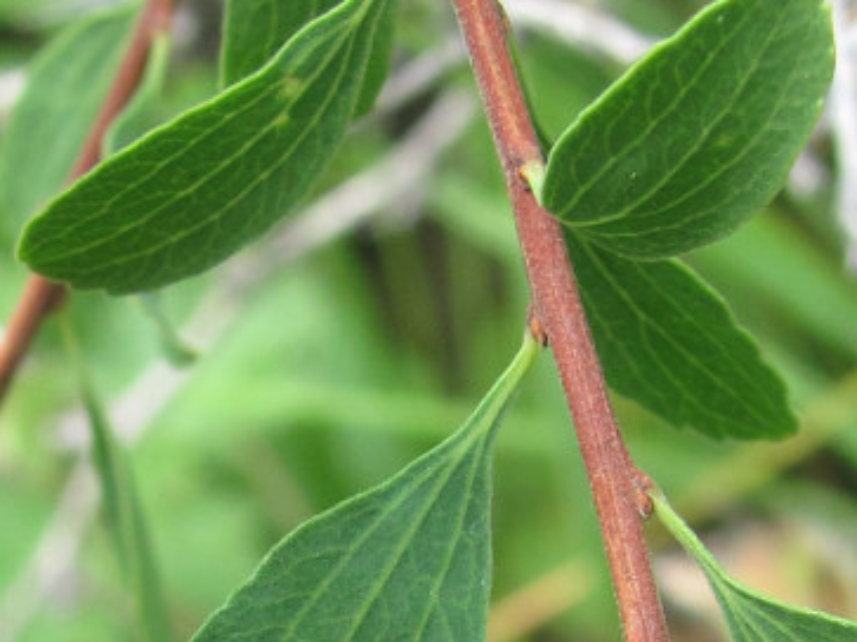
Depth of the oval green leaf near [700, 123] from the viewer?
13.9 cm
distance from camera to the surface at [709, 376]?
15.3 cm
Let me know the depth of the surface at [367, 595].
14.4 cm
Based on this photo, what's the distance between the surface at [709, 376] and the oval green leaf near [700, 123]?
1.8 cm
